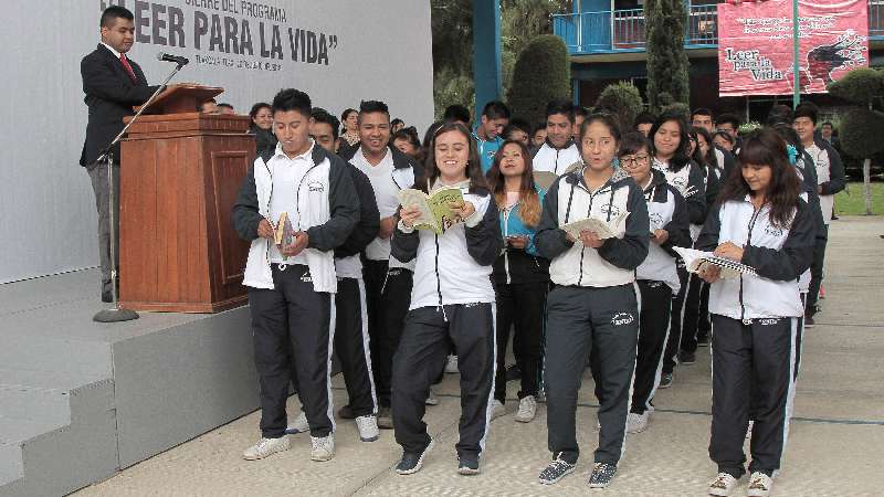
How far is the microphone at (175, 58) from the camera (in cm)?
532.2
